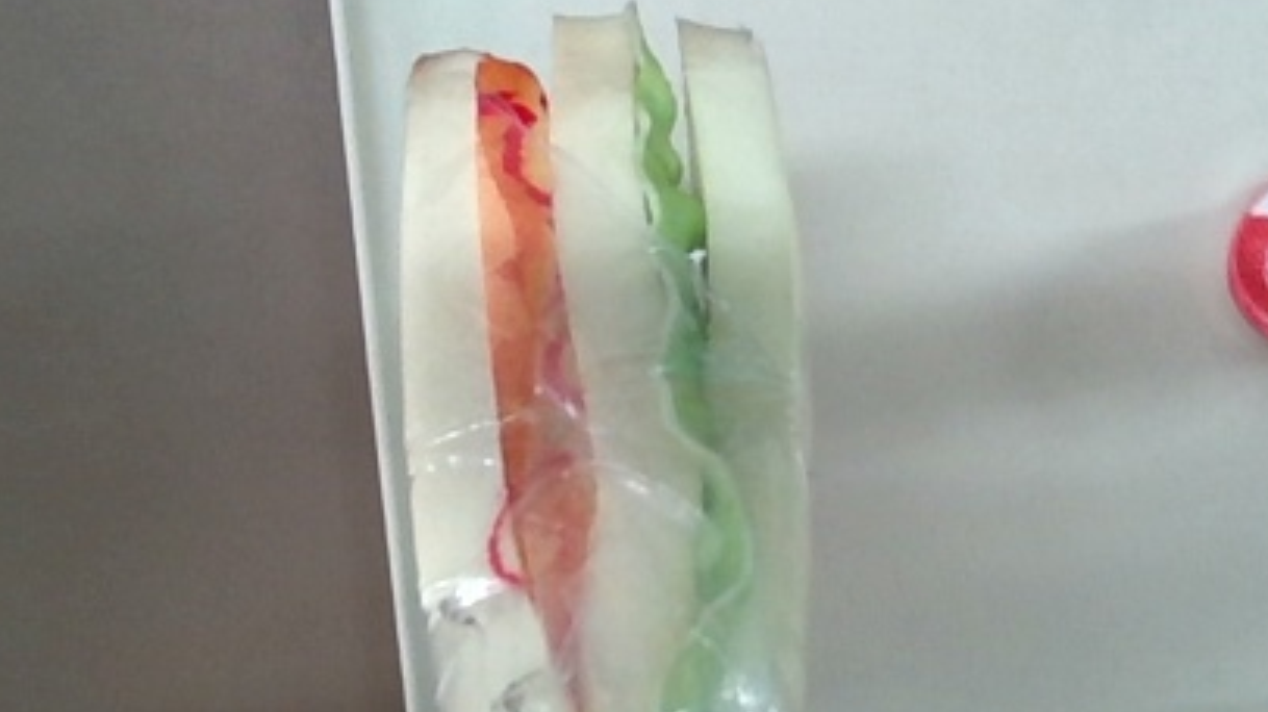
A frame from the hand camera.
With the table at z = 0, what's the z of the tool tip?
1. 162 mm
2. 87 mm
1

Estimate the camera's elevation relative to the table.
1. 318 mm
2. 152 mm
1

